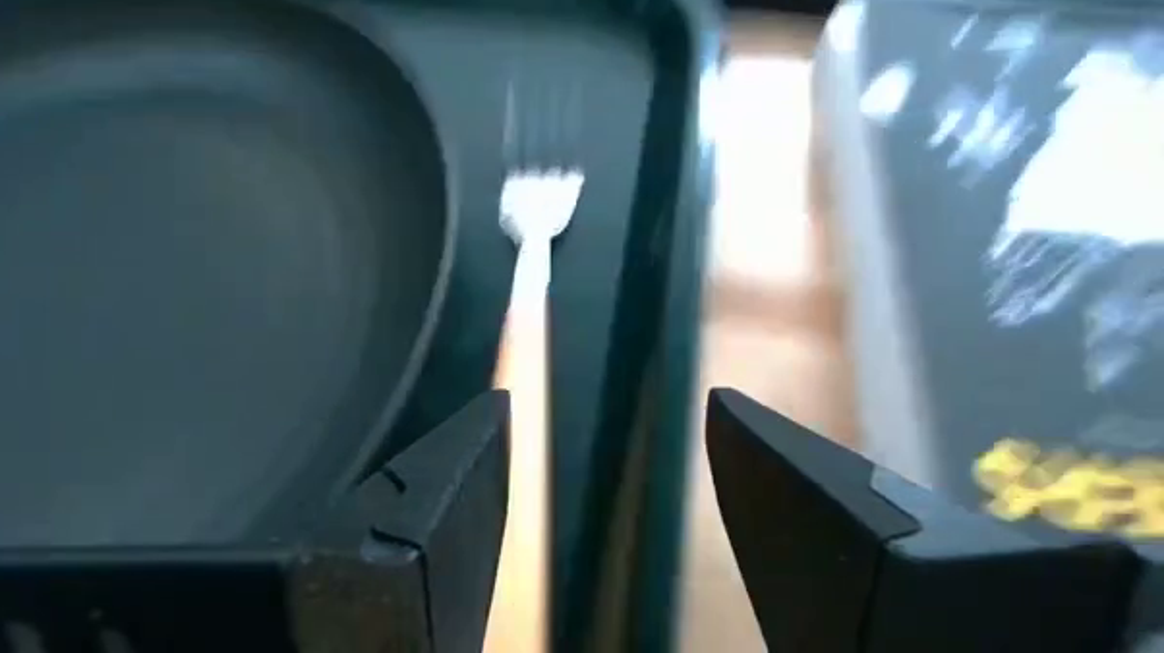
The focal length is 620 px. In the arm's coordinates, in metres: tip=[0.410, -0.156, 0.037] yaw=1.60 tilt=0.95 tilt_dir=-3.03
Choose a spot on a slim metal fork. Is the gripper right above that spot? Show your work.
Slim metal fork: pixel (544, 203)
Going straight down, the gripper lands at: (624, 478)
Offset right in the image: about -0.020 m
Offset up in the image: about 0.087 m
Image right, in the arm's axes = (cos(yaw), sin(yaw)) = (cos(1.60), sin(1.60)) = (-0.029, 1.000)
Image up, in the arm's axes = (-sin(yaw), cos(yaw)) = (-1.000, -0.029)
Move = offset right * image right + offset up * image up = -0.020 * (-0.029, 1.000) + 0.087 * (-1.000, -0.029) = (-0.086, -0.023) m
Target = tip + move = (0.410, -0.156) + (-0.086, -0.023) = (0.324, -0.179) m
Distance to move = sqrt((-0.086)^2 + (-0.023)^2) = 0.089 m
Lined up (within 0.02 m)? 0.089 >= 0.02, so no
